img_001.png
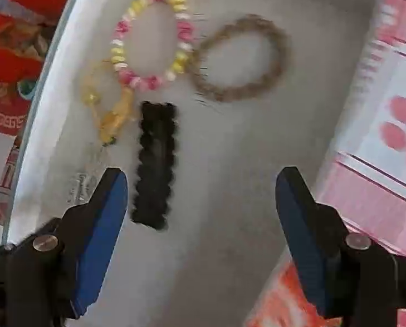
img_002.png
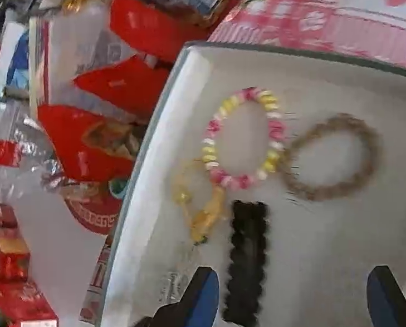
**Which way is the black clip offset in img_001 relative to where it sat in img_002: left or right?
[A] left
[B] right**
A

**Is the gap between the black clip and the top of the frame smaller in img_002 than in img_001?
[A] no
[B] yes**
A

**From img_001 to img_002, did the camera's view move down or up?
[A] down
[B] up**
B

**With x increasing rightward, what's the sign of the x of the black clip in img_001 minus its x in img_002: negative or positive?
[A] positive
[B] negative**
B

